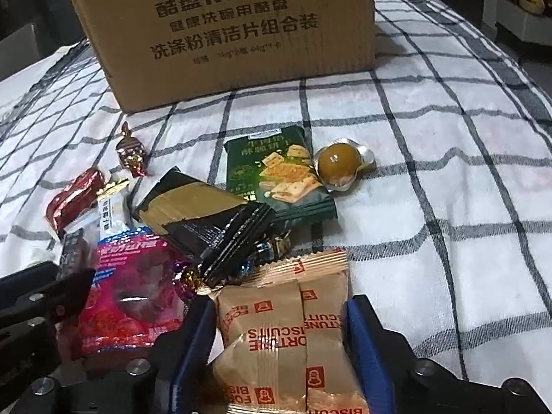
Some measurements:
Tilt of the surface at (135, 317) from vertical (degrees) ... 72
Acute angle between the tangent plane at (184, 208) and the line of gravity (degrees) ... 77
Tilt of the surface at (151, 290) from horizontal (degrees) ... 22
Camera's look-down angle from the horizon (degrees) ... 48
